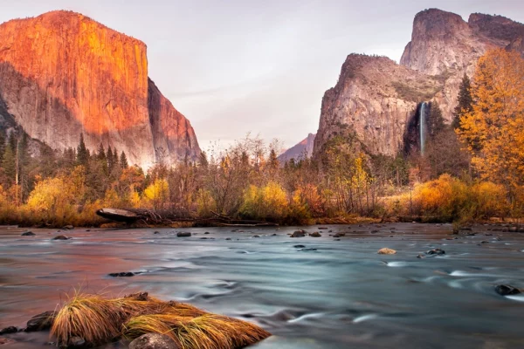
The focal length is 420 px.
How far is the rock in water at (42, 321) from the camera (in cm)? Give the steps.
Endpoints: (24, 330), (56, 311)
Physical size ≈ 41.3 cm
Size in pixels = sqrt((56 - 24)^2 + (330 - 311)^2) = 37 px
Distance from the camera = focal length * physical size / size in pixels = 420 * 41.3 / 37 = 468.8 cm
